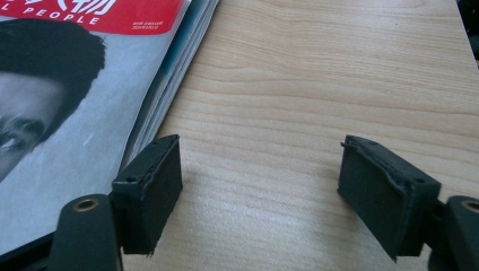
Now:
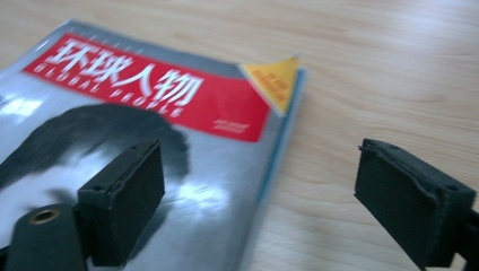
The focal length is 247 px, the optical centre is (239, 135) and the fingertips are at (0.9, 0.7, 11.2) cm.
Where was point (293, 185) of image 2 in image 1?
[208, 72]
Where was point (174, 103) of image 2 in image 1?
[92, 13]
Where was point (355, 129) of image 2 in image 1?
[275, 23]
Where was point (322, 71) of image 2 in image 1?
out of view
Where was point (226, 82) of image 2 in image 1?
out of view
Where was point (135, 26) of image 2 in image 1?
out of view
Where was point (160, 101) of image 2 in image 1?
[78, 12]
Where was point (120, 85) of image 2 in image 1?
[34, 2]
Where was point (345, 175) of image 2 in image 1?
[261, 60]
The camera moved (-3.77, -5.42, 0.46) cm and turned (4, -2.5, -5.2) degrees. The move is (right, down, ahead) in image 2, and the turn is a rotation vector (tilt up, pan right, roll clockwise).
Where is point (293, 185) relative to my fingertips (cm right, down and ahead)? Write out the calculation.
Same point in image 1: (208, 72)
Lens distortion: small
Corrected for the turn = (208, 72) rotated by (-4, 2.5, 5.2) degrees = (224, 88)
Disparity in y = 88 - 185 = -97 px
Pixels from centre = 88 - 135 = -47 px
Depth = (focal length × move down - pixels from centre × move ahead) / disparity = (247 × (-5.42) - (-47) × 0.46) / (-97) = (-1338.74 - (-21.62)) / (-97) = -1317.12 / (-97) = 13.6 cm
Right of the camera = (x - centre x) × depth / focal length = (293 - 239) × 13.6 / 247 = 3.0 cm
Down from the camera = (y - centre y) × depth / focal length = (185 - 135) × 13.6 / 247 = 2.8 cm
From the fingertips = (right, down, depth) - fingertips = (3.0, 2.8, 13.6) - (0.9, 0.7, 11.2) = (2.1, 2.1, 2.4) cm
Between the fingers? no
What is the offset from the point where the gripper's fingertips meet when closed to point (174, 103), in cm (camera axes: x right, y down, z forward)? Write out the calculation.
Same point in image 1: (92, 13)
Lens distortion: small
Corrected for the turn = (92, 13) rotated by (-4, 2.5, 5.2) degrees = (121, 25)
Disparity in y = 25 - 103 = -78 px
Pixels from centre = 25 - 135 = -110 px
Depth = (focal length × move down - pixels from centre × move ahead) / disparity = (247 × (-5.42) - (-110) × 0.46) / (-78) = (-1338.74 - (-50.6)) / (-78) = -1288.14 / (-78) = 16.5 cm
Right of the camera = (x - centre x) × depth / focal length = (174 - 239) × 16.5 / 247 = -4.3 cm
Down from the camera = (y - centre y) × depth / focal length = (103 - 135) × 16.5 / 247 = -2.1 cm
From the fingertips = (right, down, depth) - fingertips = (-4.3, -2.1, 16.5) - (0.9, 0.7, 11.2) = (-5.2, -2.8, 5.3) cm
Between the fingers? no
